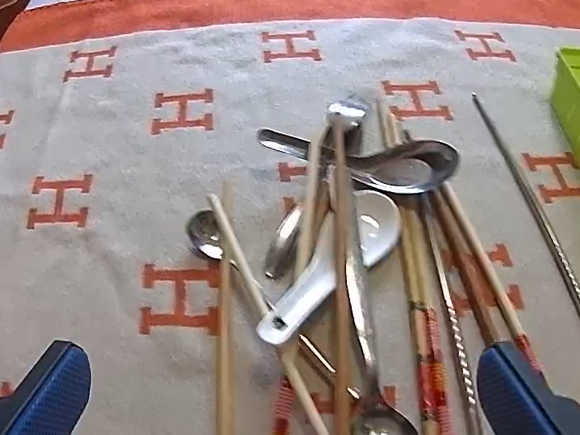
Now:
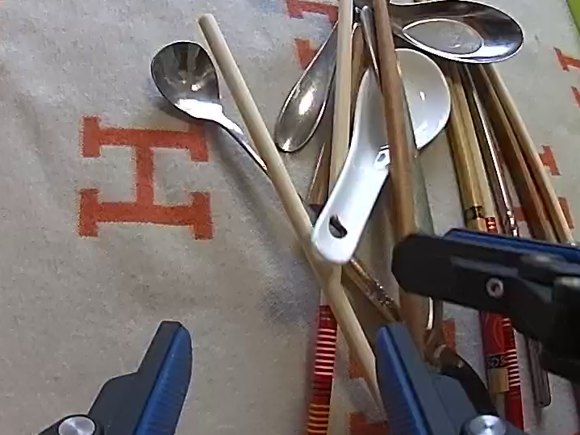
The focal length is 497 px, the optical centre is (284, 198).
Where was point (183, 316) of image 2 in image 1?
[197, 380]
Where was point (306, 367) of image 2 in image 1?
[274, 414]
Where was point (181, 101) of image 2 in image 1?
[205, 247]
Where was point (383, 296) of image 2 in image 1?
[327, 368]
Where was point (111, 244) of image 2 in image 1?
[157, 338]
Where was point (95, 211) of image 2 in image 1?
[149, 319]
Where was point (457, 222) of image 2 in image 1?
[402, 315]
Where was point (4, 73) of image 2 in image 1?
[95, 237]
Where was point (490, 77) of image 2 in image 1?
[443, 196]
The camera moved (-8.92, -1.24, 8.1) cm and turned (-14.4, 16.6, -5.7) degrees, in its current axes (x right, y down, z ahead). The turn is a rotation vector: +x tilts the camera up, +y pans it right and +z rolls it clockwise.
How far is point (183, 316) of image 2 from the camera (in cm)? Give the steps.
In image 1: (197, 380)
Lens distortion: too large to triangulate
Estimated depth ~ 15.4 cm
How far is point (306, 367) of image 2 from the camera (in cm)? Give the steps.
In image 1: (274, 414)
Lens distortion: too large to triangulate
Estimated depth ~ 15.9 cm
